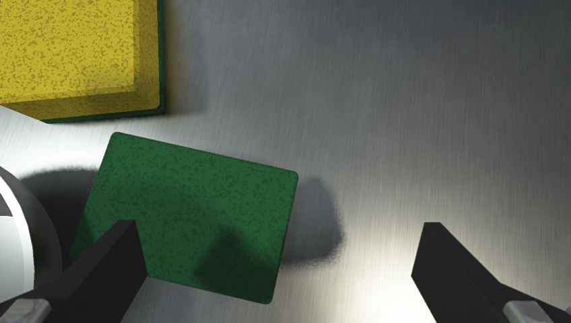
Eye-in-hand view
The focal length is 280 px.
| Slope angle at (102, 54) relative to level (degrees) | 0° |
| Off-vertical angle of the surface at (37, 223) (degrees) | 11° |
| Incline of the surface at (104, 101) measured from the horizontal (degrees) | 90° |
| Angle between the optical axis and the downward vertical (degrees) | 11° |
